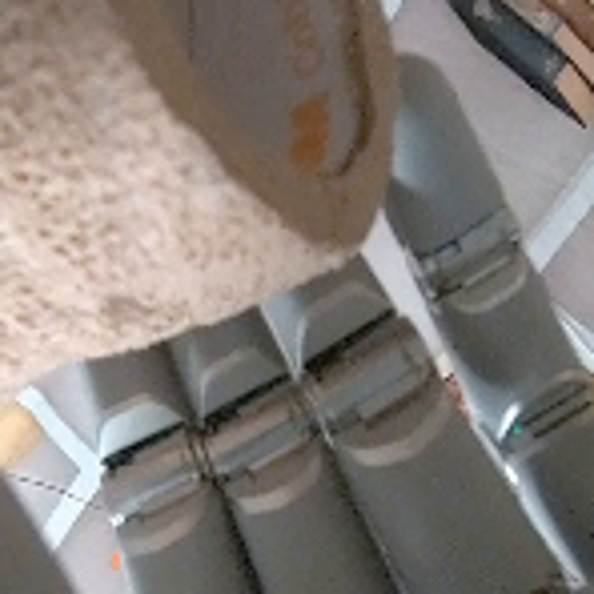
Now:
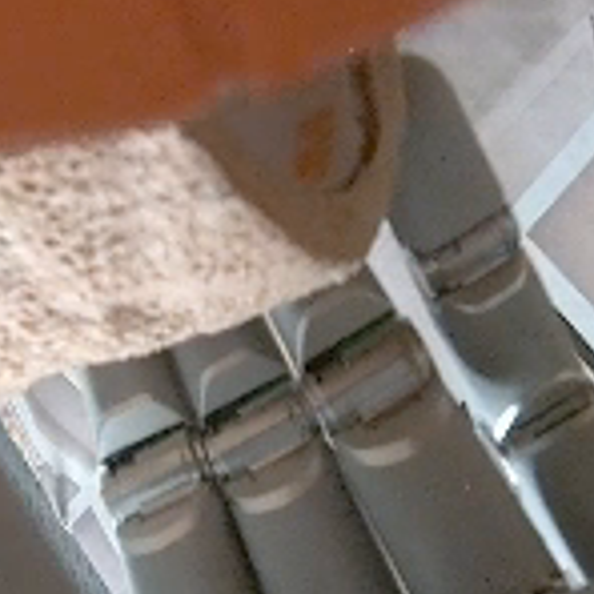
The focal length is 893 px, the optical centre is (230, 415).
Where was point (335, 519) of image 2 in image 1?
moved
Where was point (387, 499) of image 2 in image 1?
moved
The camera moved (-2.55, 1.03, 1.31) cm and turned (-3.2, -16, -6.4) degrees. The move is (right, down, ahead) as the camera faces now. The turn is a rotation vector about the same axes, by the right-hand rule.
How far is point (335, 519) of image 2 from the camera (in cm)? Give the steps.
Match in image 1: it moved, so can't triangulate
Depth ≈ 11.4 cm
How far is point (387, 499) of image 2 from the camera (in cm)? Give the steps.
Match in image 1: it moved, so can't triangulate
Depth ≈ 11.1 cm
